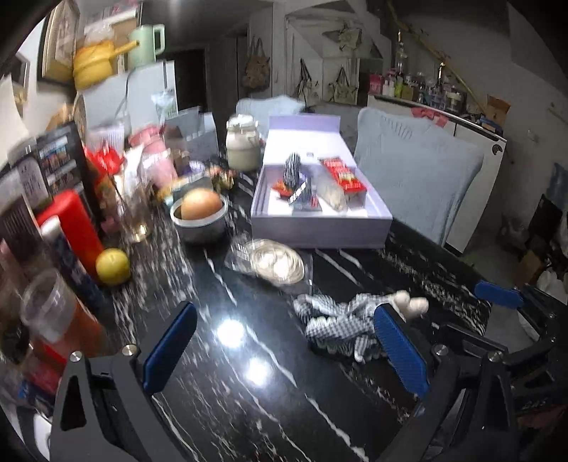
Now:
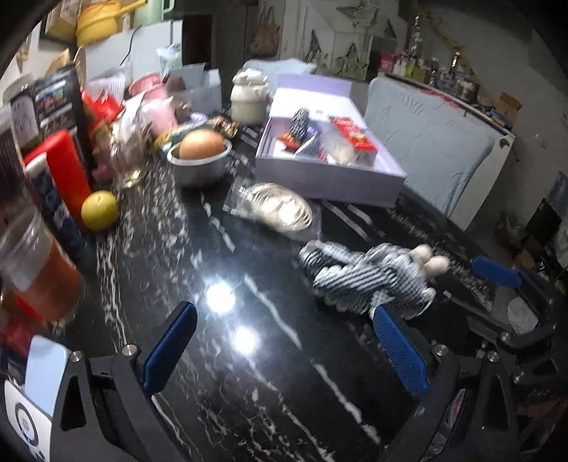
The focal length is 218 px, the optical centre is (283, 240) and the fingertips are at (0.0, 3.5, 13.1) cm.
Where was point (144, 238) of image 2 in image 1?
[156, 293]
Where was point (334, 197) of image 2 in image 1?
[326, 245]
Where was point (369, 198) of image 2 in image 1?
[359, 242]
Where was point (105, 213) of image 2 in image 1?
[119, 271]
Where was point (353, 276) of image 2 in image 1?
[337, 325]
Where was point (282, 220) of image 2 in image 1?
[277, 275]
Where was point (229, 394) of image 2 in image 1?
[237, 425]
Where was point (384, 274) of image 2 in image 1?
[365, 322]
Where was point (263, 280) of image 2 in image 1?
[263, 330]
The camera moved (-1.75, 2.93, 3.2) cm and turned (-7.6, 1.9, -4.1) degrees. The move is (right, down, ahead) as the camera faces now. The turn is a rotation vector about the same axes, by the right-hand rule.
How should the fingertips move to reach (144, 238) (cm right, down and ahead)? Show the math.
Match in image 1: (156, 293)
Lens distortion: too large to triangulate
Depth ~ 23.4 cm
Right of the camera ~ -17.4 cm
Down from the camera ~ -0.3 cm
Offset = (right, down, depth) - fingertips = (-17.4, -0.3, 23.4) - (0.0, 3.5, 13.1) = (-17.4, -3.8, 10.3) cm
Would closing now pinch that exact spot? no
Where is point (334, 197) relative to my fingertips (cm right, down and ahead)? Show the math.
Match in image 1: (326, 245)
Lens distortion: too large to triangulate
Depth ~ 30.9 cm
Right of the camera ~ 7.5 cm
Down from the camera ~ -6.3 cm
Offset = (right, down, depth) - fingertips = (7.5, -6.3, 30.9) - (0.0, 3.5, 13.1) = (7.5, -9.8, 17.8) cm
Would closing now pinch that exact spot? no
